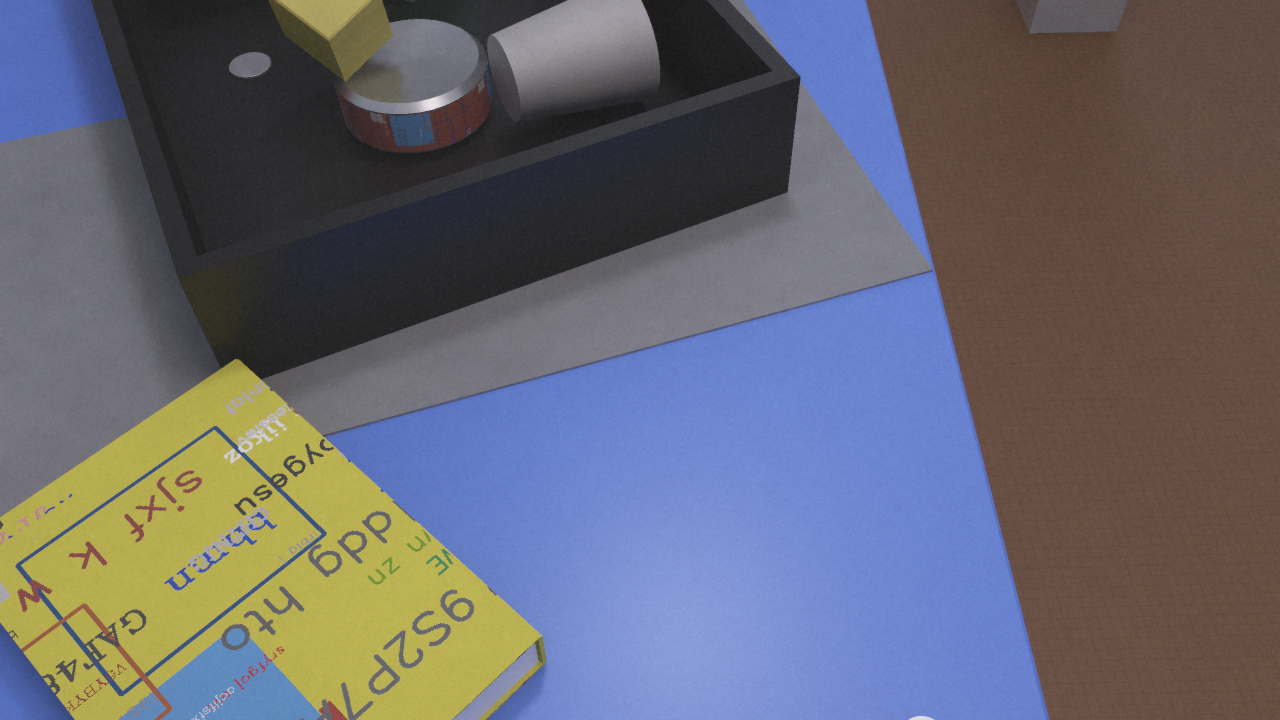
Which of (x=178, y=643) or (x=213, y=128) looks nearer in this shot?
(x=178, y=643)

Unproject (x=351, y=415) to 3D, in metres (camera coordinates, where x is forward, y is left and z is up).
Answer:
(0.517, 0.132, -0.025)

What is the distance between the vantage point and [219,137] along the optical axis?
0.640 m

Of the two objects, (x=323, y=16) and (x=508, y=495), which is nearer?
(x=508, y=495)

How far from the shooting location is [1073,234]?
1604 mm

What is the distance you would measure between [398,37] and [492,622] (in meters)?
0.362

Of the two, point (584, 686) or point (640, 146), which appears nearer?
point (584, 686)

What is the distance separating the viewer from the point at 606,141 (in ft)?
1.717

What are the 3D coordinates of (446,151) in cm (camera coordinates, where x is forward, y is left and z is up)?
(62.9, 10.7, 11.6)

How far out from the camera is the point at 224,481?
46.8cm

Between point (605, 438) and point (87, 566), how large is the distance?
216 mm

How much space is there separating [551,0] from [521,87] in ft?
0.500

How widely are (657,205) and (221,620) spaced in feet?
0.921

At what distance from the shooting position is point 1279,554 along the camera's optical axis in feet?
4.183

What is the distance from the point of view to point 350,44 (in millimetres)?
595

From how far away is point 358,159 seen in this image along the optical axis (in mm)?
626

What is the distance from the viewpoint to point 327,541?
1.472 feet
